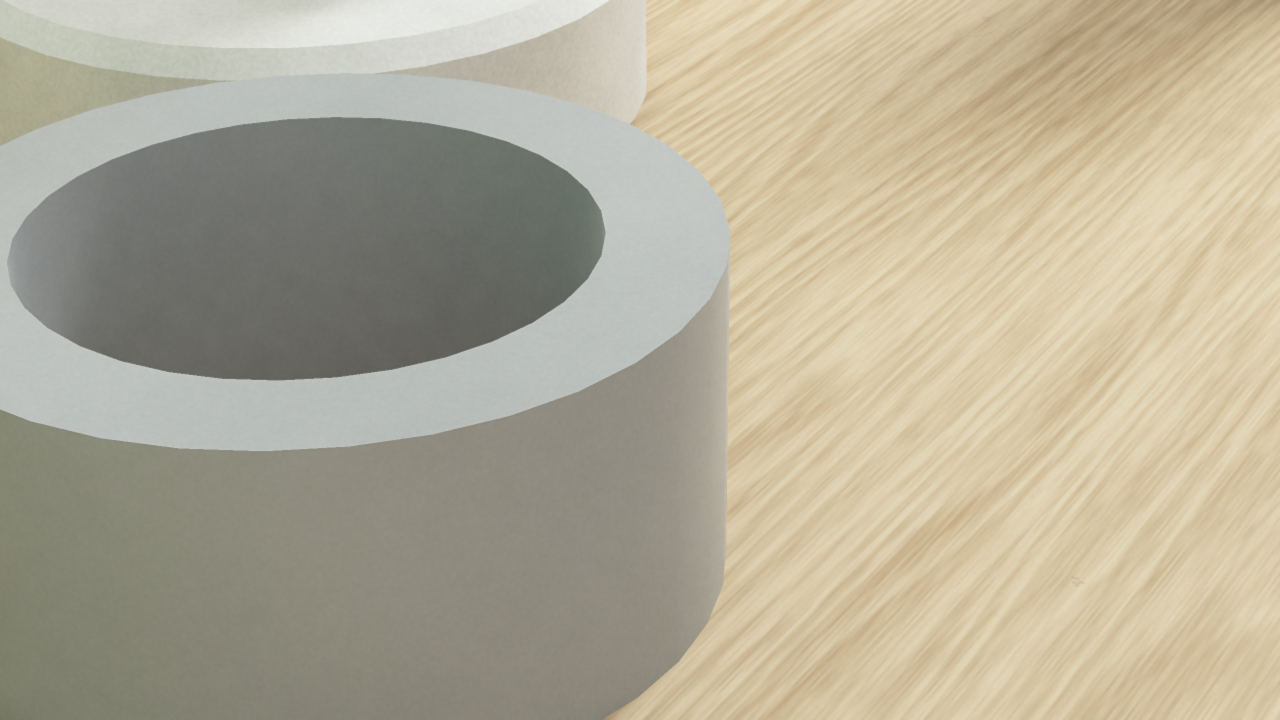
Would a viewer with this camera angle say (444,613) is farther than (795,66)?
No

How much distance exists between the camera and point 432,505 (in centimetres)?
30.2

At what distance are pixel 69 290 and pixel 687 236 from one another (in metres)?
0.086

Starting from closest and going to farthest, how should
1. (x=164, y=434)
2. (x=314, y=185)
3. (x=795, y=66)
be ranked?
(x=164, y=434), (x=314, y=185), (x=795, y=66)

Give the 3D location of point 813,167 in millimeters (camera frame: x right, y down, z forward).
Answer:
(31, -34, 475)

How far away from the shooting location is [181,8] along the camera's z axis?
44.8cm

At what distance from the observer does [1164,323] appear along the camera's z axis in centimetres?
42.3

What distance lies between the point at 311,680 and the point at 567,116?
101mm

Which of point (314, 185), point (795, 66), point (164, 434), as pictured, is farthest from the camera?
point (795, 66)

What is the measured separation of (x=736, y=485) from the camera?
380 mm

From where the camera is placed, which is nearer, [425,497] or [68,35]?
[425,497]

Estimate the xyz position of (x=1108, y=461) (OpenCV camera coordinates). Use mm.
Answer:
(68, 15, 386)

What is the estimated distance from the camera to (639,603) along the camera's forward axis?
329 millimetres

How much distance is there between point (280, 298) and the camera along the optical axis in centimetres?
38.8

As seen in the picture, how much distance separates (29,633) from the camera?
0.318 m

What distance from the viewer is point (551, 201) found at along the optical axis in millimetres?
365

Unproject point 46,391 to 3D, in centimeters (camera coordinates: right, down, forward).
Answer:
(-6.8, 0.4, 30.7)

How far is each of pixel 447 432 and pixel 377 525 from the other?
0.014 metres

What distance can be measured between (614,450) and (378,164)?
8.2 cm

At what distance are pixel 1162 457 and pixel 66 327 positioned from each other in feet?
0.513

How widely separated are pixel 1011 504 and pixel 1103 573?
0.067ft

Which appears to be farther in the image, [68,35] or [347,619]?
[68,35]

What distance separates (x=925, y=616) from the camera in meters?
0.351
